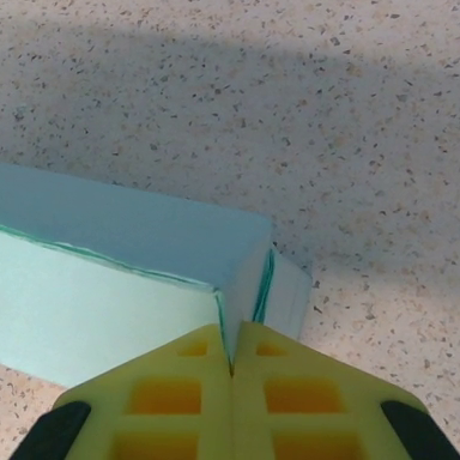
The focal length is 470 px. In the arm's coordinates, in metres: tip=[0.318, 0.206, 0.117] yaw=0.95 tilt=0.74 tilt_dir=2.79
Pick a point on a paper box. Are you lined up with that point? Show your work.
Paper box: at (50, 274)
Going straight down, the gripper lands at: (287, 325)
Offset right in the picture ≈ -0.039 m
Offset up in the picture ≈ 0.015 m
Picture right, in the arm's axes = (cos(yaw), sin(yaw)) = (cos(0.95), sin(0.95)) = (0.582, 0.813)
Picture up, in the arm's axes = (-sin(yaw), cos(yaw)) = (-0.813, 0.582)
Move = offset right · picture right + offset up · picture up = -0.039 · (0.582, 0.813) + 0.015 · (-0.813, 0.582) = (-0.035, -0.023) m
Target = tip + move = (0.318, 0.206) + (-0.035, -0.023) = (0.283, 0.183) m
Distance to move = √((-0.035)² + (-0.023)²) = 0.042 m
Lined up (within 0.02 m)? 0.042 ≥ 0.02, so no
